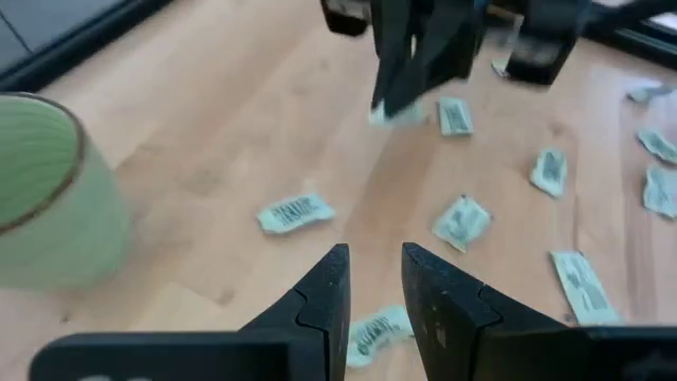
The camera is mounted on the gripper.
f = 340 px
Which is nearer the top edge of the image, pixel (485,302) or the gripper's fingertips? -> The gripper's fingertips
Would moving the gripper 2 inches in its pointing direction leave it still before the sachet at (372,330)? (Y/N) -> Y
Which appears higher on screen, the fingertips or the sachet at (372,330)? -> The fingertips
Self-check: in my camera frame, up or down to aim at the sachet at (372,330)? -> Down
